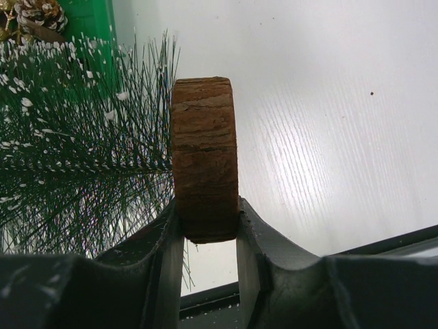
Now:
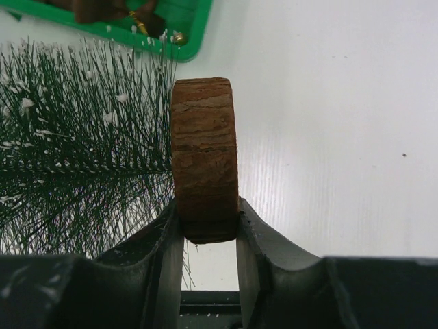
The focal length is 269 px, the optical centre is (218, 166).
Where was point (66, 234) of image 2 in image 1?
moved
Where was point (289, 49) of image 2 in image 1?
[213, 35]
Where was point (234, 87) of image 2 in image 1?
hidden
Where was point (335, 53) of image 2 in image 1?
[261, 19]
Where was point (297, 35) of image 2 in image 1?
[216, 18]
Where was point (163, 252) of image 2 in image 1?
on the gripper
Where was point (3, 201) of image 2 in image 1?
moved
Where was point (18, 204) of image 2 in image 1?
moved
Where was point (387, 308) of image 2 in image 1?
on the gripper
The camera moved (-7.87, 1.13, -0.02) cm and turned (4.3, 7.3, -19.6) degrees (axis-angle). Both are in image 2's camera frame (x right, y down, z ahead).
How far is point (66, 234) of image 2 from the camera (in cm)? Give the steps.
In image 1: it moved, so can't triangulate
Estimated depth ≈ 14.8 cm
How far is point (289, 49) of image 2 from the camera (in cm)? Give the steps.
In image 1: (213, 35)
Lens distortion: small
Corrected for the turn = (213, 35) rotated by (-4.3, -7.3, 19.6) degrees = (220, 59)
Parallax in x = 220 − 289 = -69 px
Pixels from centre = 220 − 218 = 2 px
Depth = (focal length × move right − pixels from centre × move ahead) / parallax = (269 × (-7.87) − 2 × (-0.02)) / (-69) = (-2117.03 − (-0.04)) / (-69) = -2116.99 / (-69) = 30.7 cm
